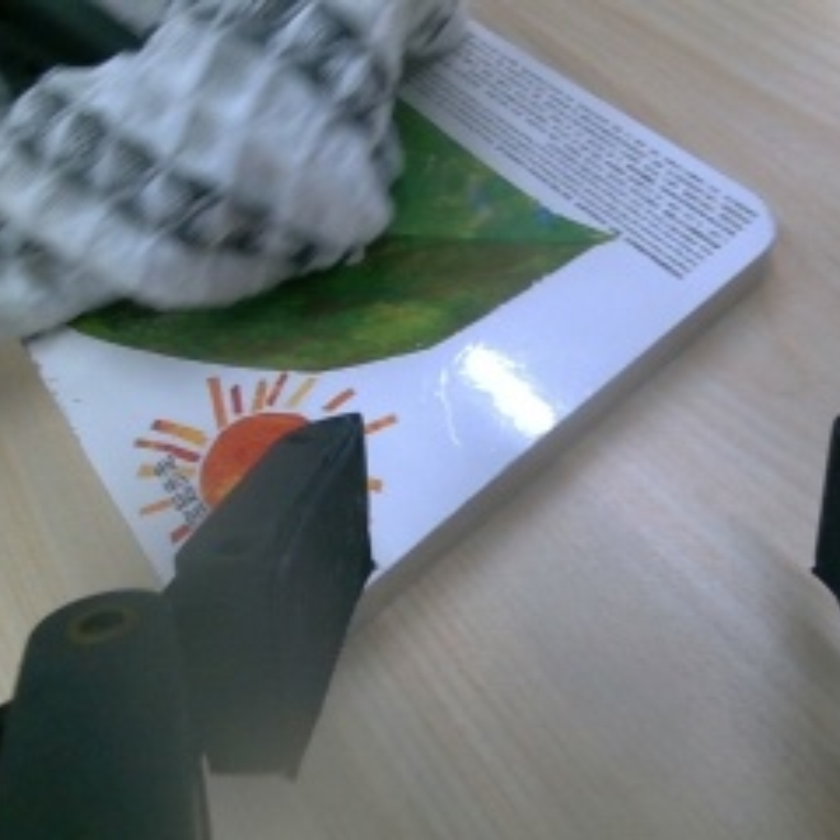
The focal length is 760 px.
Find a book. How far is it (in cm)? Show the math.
Location: (572, 243)
Opposite edges: (130, 523), (666, 141)
Size in pixels = sqrt((666 - 130)**2 + (523 - 141)**2) = 658 px
Actual size ~ 12.6 cm
Distance = focal length * actual size / size in pixels = 760 * 12.6 / 658 = 14.6 cm
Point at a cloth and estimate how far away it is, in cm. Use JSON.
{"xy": [166, 180], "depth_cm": 12.2}
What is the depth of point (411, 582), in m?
0.130
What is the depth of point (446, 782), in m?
0.114
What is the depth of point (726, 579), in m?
0.123
